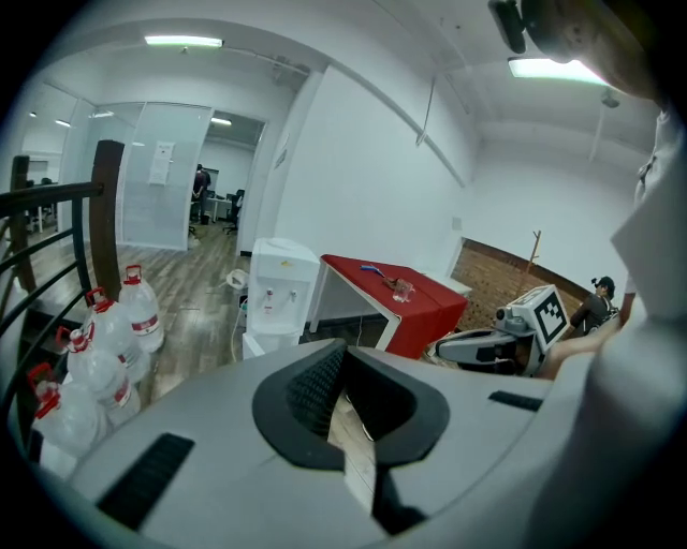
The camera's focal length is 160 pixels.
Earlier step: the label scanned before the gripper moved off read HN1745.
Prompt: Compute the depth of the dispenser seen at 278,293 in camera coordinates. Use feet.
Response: 2.3 feet

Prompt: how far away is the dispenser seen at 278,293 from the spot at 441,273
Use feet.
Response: 8.5 feet

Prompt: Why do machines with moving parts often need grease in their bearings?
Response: Grease reduces friction and wear, so the parts turn smoothly and last longer.

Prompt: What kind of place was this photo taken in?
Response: An indoor office space

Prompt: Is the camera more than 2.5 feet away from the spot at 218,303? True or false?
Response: True

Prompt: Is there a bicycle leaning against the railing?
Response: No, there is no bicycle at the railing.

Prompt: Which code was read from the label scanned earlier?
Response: HN1745

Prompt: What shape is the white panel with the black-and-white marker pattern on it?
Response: It is roughly square.

